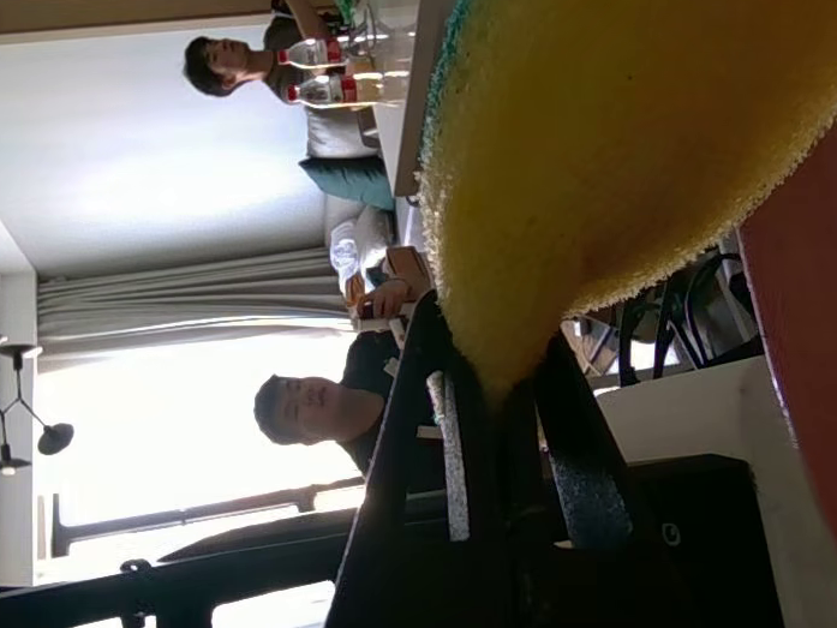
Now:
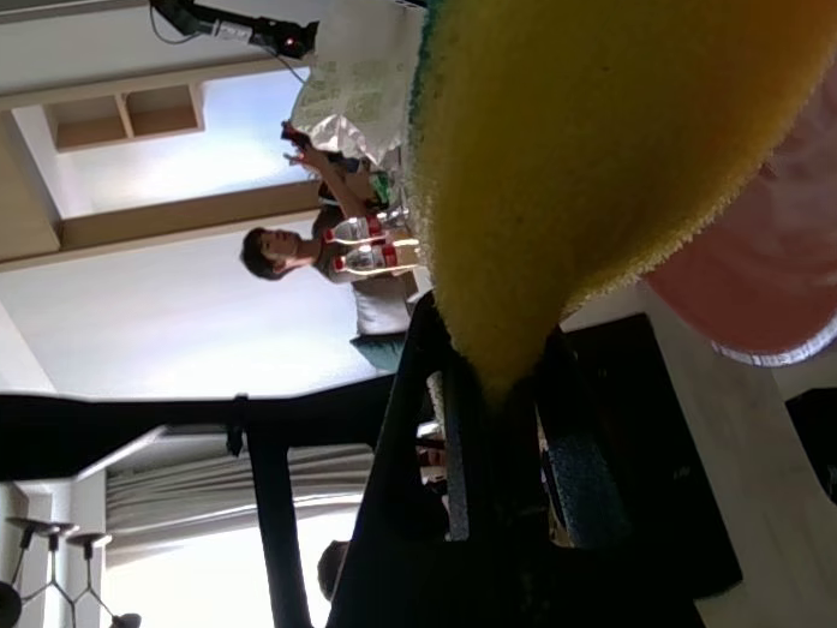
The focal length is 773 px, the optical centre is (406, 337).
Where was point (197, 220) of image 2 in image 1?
[135, 12]
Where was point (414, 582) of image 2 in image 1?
on the gripper
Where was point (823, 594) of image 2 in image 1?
out of view
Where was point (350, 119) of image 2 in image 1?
out of view
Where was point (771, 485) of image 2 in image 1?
out of view
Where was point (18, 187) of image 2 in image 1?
out of view
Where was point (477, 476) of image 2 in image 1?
on the gripper
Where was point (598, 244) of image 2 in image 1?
on the gripper
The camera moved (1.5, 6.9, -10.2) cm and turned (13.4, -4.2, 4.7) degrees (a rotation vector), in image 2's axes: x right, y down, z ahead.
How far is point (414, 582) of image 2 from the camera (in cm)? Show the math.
In image 1: it moves with the camera, so can't triangulate
Estimated depth ≈ 8.1 cm
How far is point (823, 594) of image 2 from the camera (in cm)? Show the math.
In image 1: out of view, so can't triangulate
Estimated depth ≈ 23.9 cm
